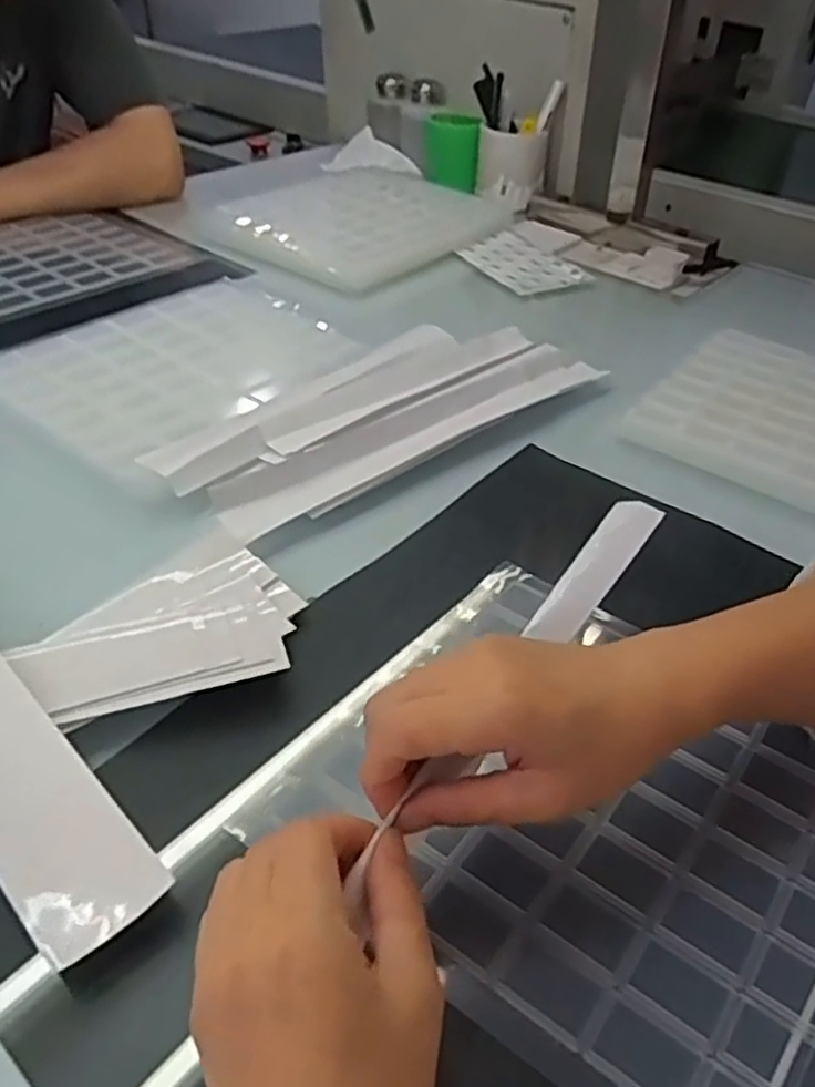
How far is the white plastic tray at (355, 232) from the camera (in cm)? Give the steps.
Edge pixels: (201, 228), (511, 213)
True size ≈ 38.1 cm
Size in the image = √((511 - 201)² + (228 - 213)²) = 310 px
Focal length ≈ 790 px
Depth = focal length × true size / size in the image = 790 × 38.1 / 310 = 97.1 cm
